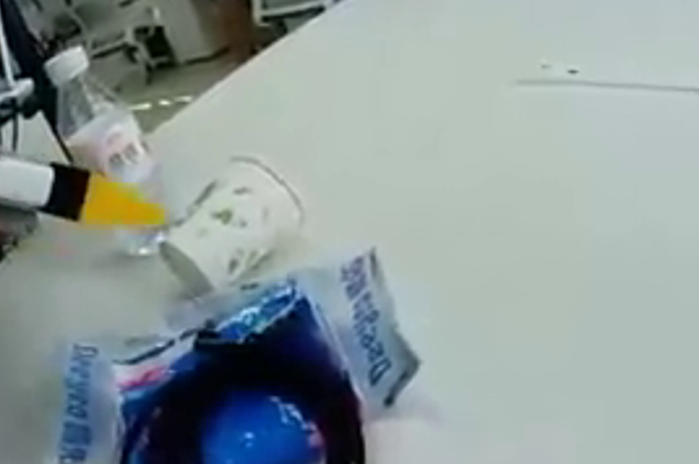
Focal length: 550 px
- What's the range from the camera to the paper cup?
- I'd say 34.3 cm.
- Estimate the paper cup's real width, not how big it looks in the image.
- About 5.7 cm.
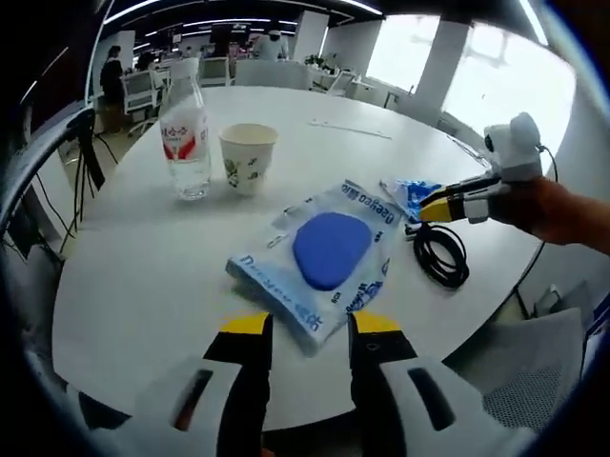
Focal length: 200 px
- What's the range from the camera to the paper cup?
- I'd say 23.3 cm.
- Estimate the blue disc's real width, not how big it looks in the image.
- About 7.2 cm.
